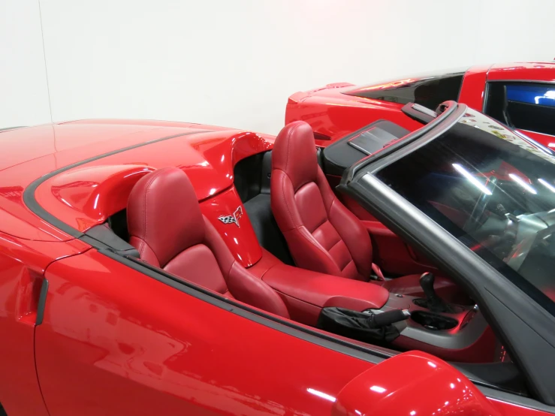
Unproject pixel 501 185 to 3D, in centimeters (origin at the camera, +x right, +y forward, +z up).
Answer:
(59, 130, 6)

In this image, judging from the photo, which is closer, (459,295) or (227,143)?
(459,295)

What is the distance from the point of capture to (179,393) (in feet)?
3.31

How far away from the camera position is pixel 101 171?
5.27 feet

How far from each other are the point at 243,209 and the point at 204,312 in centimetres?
105

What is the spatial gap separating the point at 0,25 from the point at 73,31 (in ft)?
1.61

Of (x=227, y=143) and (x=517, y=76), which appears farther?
(x=517, y=76)

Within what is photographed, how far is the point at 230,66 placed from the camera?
4.75 m

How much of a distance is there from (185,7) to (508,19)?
4843 mm

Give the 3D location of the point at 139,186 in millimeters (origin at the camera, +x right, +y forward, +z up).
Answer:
(-413, 1479, 64)

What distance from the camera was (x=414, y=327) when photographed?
4.72 feet

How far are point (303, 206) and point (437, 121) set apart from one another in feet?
2.86

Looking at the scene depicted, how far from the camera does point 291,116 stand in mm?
3662

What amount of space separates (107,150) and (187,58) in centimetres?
276

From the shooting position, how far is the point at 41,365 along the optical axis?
1.14m

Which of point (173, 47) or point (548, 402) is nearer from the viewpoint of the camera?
point (548, 402)

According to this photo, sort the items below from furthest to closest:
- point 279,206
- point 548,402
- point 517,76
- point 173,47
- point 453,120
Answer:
1. point 173,47
2. point 517,76
3. point 279,206
4. point 453,120
5. point 548,402

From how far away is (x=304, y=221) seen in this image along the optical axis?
88.7 inches

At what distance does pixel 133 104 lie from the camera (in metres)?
4.12

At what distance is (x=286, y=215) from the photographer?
214 cm

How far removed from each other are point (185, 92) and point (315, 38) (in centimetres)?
187

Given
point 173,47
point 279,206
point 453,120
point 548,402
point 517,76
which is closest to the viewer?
point 548,402

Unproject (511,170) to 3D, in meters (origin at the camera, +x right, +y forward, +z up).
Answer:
(0.65, 1.38, 0.11)
